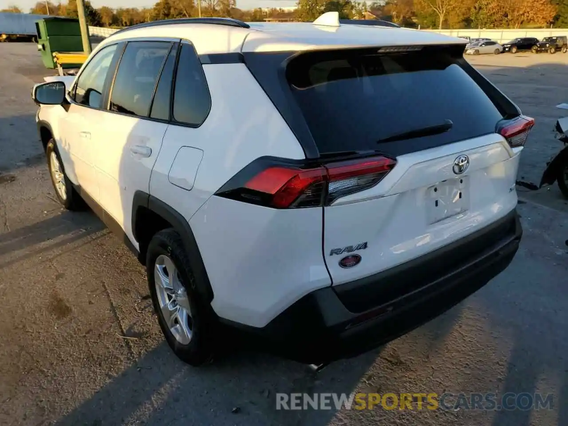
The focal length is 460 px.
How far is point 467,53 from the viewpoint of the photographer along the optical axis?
3969 centimetres

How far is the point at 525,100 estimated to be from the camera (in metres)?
13.8

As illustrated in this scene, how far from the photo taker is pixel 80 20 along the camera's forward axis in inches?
596

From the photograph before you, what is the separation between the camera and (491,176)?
2494 mm

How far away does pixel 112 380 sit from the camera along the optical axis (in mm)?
2713

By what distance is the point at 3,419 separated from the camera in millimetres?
2455

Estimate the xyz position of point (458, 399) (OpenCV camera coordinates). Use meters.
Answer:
(0.96, 1.03, 2.56)

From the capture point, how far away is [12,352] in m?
2.96

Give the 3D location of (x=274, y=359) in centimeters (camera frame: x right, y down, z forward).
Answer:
(-6, 91, 287)

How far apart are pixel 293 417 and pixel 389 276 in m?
0.97

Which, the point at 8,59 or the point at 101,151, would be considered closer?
the point at 101,151

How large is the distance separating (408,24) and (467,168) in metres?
80.0

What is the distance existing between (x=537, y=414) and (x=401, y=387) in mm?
699

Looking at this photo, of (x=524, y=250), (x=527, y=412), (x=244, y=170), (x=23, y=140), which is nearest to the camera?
(x=244, y=170)

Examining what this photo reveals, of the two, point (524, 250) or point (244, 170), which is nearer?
point (244, 170)

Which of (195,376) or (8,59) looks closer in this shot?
(195,376)

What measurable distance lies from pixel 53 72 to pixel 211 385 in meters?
21.1

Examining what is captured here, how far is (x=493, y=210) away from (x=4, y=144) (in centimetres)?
832

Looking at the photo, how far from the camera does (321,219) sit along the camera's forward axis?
1.90 meters

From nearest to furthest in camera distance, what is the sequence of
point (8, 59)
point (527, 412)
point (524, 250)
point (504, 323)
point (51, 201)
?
point (527, 412) → point (504, 323) → point (524, 250) → point (51, 201) → point (8, 59)

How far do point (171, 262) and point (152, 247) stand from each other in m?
0.19

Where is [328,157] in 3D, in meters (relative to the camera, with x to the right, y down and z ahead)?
(0.18, -0.23, 1.92)

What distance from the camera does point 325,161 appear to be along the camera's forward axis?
74.8 inches
